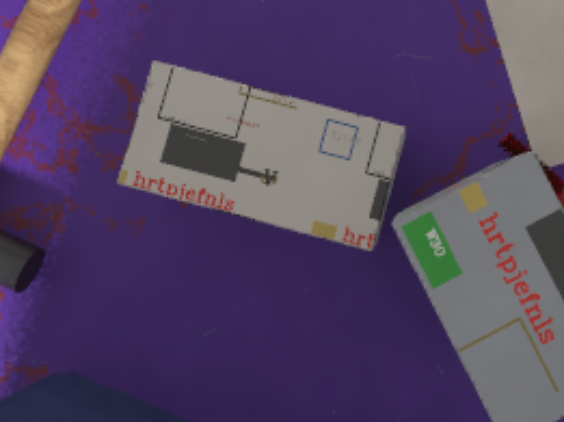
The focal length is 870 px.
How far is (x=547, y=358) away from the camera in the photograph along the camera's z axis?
321mm

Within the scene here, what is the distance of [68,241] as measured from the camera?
0.52 metres

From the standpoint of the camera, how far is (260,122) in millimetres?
430

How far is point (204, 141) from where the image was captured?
43.5cm

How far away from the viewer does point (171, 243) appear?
1.687 feet

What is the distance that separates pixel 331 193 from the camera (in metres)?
0.43
